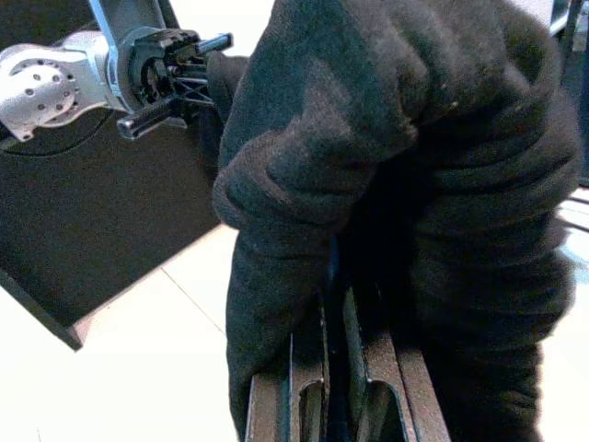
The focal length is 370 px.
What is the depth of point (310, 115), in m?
0.063
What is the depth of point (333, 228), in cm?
7.1
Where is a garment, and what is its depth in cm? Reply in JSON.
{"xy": [406, 129], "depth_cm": 6.0}
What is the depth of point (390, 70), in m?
0.061
